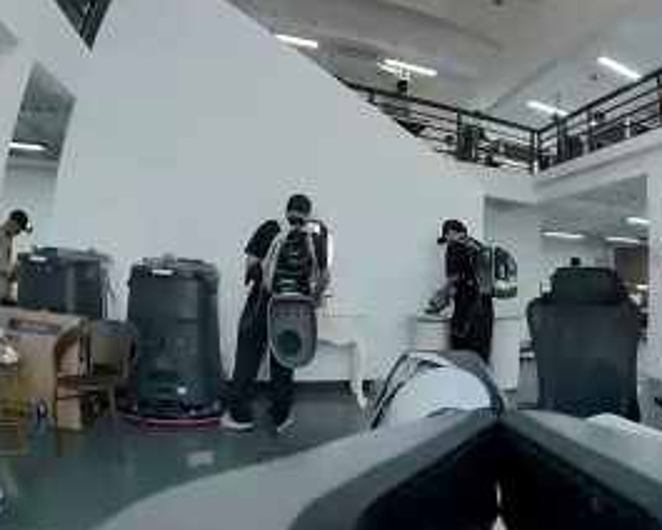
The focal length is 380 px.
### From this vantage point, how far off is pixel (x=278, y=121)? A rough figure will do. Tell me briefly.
It's about 341 cm away.

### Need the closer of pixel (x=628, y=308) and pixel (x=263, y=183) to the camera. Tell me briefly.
That's pixel (x=628, y=308).

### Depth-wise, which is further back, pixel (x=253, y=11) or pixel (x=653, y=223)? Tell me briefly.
I'd go with pixel (x=253, y=11).

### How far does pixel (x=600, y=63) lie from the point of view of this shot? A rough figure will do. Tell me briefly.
Around 479 cm.

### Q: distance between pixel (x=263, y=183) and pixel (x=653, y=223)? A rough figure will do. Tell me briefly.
Around 385 cm, point to point.

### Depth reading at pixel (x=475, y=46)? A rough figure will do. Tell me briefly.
Estimated at 636 cm.

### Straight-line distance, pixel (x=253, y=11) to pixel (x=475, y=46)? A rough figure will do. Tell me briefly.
About 450 cm.

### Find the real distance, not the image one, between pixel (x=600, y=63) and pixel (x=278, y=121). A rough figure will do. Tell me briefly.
The distance is about 559 cm.

